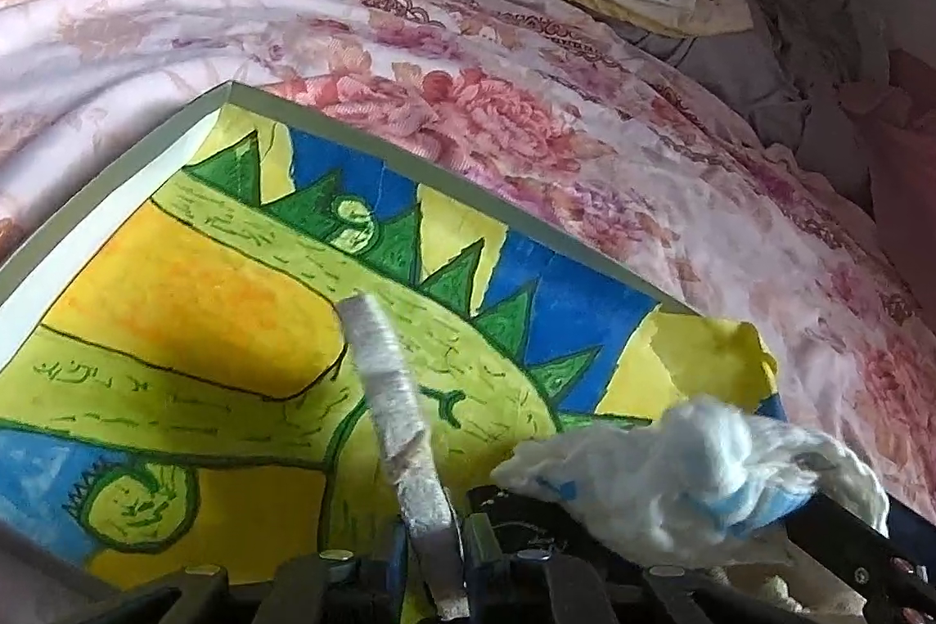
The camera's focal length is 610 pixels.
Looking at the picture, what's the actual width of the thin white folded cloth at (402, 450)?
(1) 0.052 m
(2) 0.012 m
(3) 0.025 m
2

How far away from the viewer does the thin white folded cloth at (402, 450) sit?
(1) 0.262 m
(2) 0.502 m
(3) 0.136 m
3

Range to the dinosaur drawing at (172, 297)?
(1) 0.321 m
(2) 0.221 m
2

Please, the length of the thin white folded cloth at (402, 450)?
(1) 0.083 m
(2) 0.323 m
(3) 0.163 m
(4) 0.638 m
1

